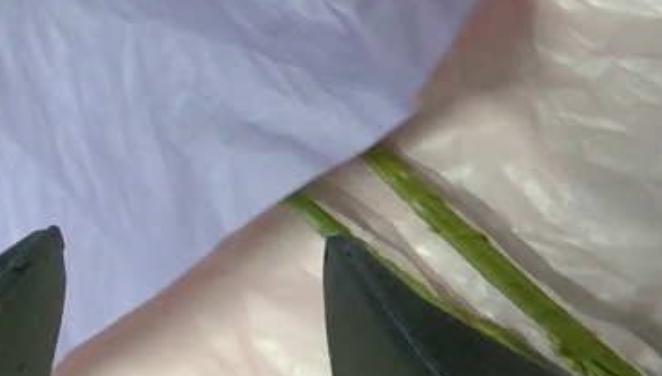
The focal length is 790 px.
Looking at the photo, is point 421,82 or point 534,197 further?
point 534,197

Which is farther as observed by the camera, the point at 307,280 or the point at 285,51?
the point at 307,280

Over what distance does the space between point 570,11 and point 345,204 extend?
82 millimetres

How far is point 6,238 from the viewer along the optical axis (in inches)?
13.55

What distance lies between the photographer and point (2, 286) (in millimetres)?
107

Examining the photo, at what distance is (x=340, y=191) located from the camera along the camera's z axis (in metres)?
0.22

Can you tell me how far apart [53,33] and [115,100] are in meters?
0.04

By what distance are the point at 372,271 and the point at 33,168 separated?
231mm

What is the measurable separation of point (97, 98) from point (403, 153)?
0.402 ft

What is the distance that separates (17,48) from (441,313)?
0.760 feet

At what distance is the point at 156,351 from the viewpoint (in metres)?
0.31

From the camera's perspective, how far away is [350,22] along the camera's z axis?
16.3cm

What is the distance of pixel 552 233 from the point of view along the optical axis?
185 mm

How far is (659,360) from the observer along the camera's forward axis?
18.4 cm

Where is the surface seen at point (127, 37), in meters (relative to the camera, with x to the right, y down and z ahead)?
(-0.065, -0.048, 0.244)

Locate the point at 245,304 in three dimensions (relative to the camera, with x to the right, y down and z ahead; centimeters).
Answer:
(-2.9, 3.9, 26.6)

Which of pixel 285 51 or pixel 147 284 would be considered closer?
pixel 285 51

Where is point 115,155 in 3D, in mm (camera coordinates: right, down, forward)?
(-77, -12, 273)

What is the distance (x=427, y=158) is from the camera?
0.20 meters

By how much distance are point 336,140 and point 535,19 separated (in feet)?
0.18

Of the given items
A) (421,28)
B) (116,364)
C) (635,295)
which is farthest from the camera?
(116,364)

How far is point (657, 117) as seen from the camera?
0.532 feet

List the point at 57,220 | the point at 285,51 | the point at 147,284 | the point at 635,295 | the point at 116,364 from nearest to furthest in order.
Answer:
the point at 635,295
the point at 285,51
the point at 147,284
the point at 57,220
the point at 116,364
